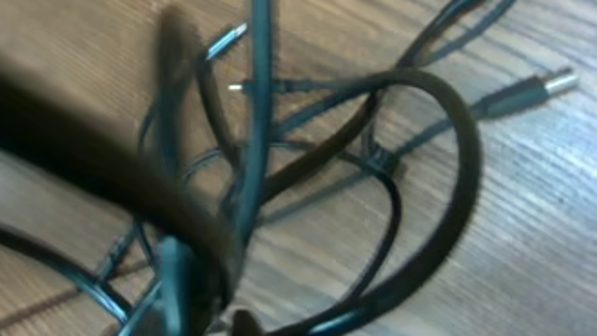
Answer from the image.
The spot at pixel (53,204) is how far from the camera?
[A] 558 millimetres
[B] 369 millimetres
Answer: B
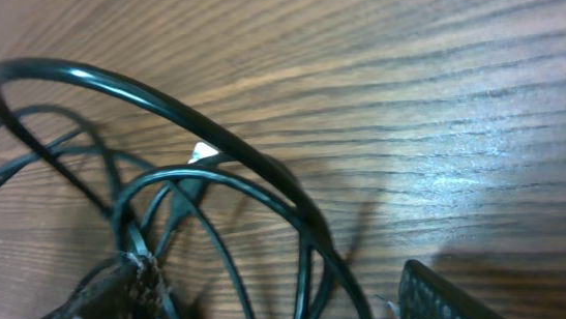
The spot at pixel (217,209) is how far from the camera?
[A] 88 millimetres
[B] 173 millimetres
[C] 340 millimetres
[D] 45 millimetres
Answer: B
